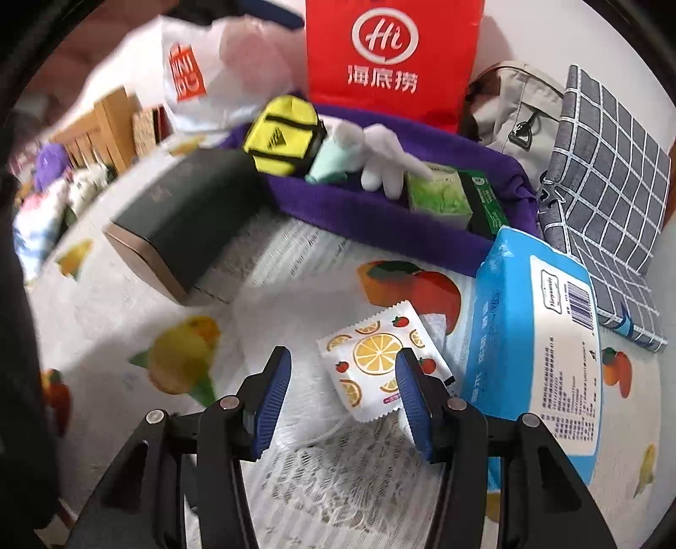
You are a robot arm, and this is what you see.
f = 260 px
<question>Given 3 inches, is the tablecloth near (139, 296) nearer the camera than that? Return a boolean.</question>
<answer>False</answer>
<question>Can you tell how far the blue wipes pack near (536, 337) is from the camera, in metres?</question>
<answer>0.102 metres</answer>
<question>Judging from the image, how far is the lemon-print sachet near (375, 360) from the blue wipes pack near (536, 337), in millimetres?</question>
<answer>88 millimetres</answer>
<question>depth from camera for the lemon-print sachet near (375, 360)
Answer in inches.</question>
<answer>5.5 inches</answer>
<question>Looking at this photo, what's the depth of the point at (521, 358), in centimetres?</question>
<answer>9.7 centimetres</answer>
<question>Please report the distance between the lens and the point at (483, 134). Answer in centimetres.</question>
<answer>28.5 centimetres</answer>
